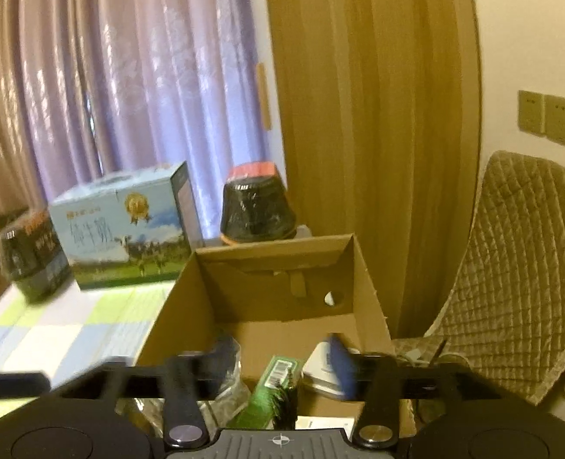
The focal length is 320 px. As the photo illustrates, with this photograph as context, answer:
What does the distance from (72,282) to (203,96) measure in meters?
1.006

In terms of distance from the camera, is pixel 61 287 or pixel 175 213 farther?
pixel 61 287

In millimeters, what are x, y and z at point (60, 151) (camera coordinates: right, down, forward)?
(-1095, -421, 1315)

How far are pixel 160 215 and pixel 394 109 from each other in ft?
1.726

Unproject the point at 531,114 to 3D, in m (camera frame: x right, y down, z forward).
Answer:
(0.505, -0.251, 0.489)

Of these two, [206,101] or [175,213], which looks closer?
[175,213]

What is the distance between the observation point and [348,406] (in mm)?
308

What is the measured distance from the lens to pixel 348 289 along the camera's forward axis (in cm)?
43.1

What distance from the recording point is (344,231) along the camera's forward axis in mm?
764

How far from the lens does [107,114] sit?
1.298 meters

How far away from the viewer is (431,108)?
65.5 cm

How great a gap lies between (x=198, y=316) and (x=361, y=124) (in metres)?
0.511

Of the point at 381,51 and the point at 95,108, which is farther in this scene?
the point at 95,108

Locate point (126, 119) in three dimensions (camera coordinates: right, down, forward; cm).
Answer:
(-71.4, -52.5, 132.6)

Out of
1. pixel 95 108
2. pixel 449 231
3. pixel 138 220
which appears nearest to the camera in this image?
pixel 138 220

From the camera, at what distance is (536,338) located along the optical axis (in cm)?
44.1

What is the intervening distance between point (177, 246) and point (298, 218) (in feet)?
0.965

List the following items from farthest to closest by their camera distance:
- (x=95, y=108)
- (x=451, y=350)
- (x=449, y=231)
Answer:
(x=95, y=108) → (x=449, y=231) → (x=451, y=350)

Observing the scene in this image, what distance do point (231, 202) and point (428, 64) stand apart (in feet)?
1.760

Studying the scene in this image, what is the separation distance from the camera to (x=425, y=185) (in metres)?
0.734

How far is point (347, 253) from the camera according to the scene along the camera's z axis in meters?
0.403

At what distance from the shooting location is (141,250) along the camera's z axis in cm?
55.4

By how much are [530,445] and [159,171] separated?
0.603 metres
